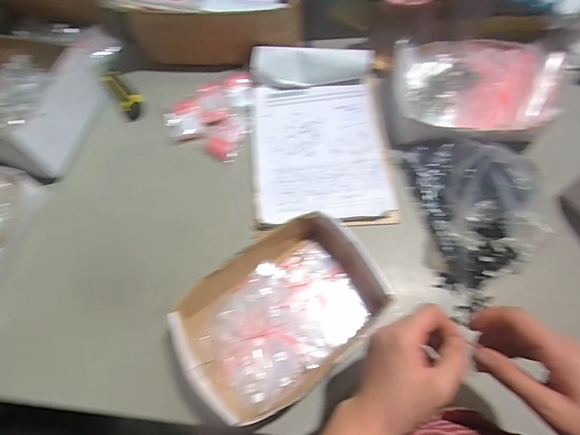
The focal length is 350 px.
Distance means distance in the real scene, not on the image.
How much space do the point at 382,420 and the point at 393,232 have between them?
0.274 m

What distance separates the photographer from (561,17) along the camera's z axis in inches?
23.81

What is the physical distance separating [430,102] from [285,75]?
263 millimetres

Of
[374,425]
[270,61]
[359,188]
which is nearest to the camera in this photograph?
[374,425]

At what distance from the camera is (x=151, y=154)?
2.021ft

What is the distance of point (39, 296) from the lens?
0.523 metres

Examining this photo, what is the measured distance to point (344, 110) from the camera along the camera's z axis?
24.57 inches

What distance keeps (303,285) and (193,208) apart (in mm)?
251

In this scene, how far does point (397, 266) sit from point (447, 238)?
87mm

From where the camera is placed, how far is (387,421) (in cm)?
29.9

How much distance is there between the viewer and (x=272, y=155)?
0.593m

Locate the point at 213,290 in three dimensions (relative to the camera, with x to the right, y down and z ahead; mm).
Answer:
(-102, 97, 459)

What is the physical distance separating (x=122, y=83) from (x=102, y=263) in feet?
1.152

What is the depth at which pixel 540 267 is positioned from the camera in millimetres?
497

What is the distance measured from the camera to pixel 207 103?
63.2 cm

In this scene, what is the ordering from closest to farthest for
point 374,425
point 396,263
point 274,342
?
point 374,425 < point 274,342 < point 396,263

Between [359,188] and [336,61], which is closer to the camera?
[359,188]

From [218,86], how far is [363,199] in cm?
35.5

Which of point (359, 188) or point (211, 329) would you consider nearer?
point (211, 329)

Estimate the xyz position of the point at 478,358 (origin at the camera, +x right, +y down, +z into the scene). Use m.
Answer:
(0.180, 0.135, 0.330)

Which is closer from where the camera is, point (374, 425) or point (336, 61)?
point (374, 425)

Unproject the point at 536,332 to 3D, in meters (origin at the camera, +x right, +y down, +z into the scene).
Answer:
(0.207, 0.096, 0.289)

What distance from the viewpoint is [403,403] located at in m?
0.297
